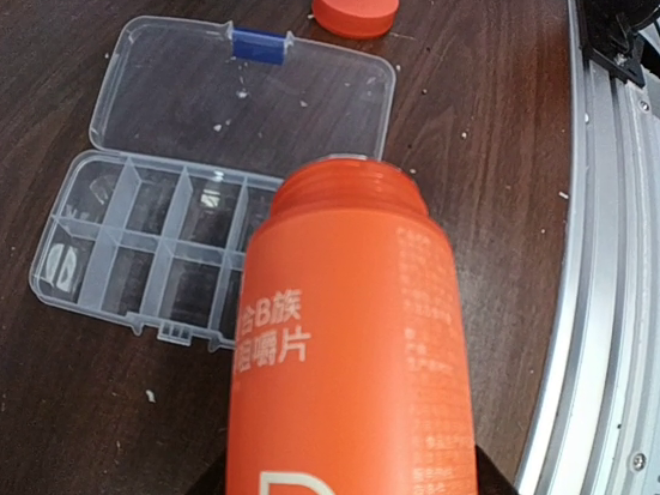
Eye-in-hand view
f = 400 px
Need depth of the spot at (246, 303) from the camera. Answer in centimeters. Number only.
8.0

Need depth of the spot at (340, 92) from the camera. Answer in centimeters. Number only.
20.0

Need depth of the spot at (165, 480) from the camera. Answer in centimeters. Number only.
12.4

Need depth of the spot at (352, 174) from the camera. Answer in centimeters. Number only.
9.0

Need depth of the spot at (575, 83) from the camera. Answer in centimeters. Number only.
24.7

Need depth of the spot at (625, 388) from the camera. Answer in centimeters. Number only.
16.4

